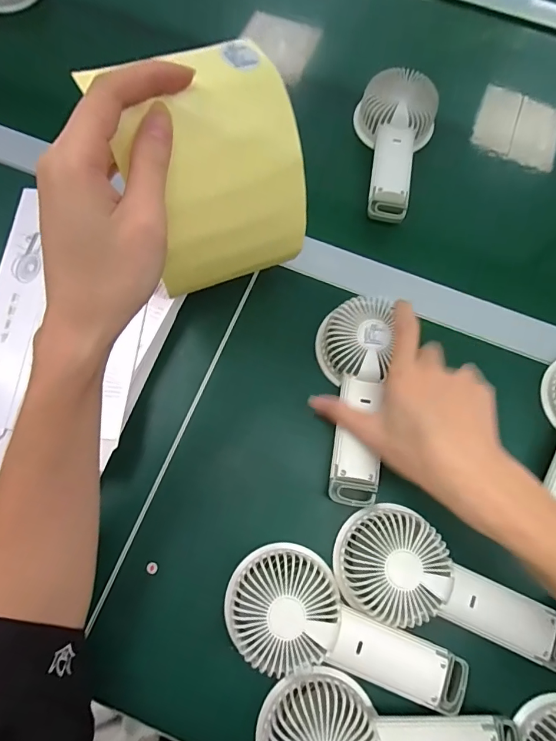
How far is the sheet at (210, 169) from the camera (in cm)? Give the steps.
Opposite edges: (171, 53), (243, 276)
True span ≈ 15.1 cm
Span in pixels = √((243 − 171)² + (276 − 53)²) = 234 px
Focal length ≈ 430 px
Distance = focal length × true span ÷ span in pixels = 430 × 15.1 ÷ 234 = 27.7 cm
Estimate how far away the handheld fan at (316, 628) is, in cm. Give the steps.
Opposite edges: (243, 558), (458, 714)
True span ≈ 19.6 cm
Span in pixels = √((458 − 243)² + (714 − 558)²) = 266 px
Distance = focal length × true span ÷ span in pixels = 430 × 19.6 ÷ 266 = 31.7 cm
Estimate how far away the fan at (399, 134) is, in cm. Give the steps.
Opposite edges: (417, 70), (368, 218)
True span ≈ 16.4 cm
Span in pixels = √((417 − 368)² + (218 − 70)²) = 156 px
Distance = focal length × true span ÷ span in pixels = 430 × 16.4 ÷ 156 = 45.2 cm
